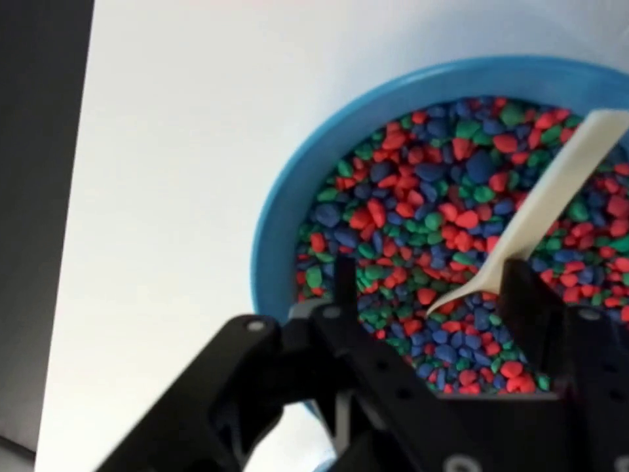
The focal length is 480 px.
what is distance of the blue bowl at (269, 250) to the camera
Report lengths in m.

About 0.187 m.

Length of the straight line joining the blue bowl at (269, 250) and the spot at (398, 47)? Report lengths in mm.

About 100 mm.

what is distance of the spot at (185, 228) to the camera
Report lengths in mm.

About 269 mm.

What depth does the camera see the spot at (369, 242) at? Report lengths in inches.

About 7.6 in.

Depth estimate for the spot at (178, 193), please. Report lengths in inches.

About 10.3 in.

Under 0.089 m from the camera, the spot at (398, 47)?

No.

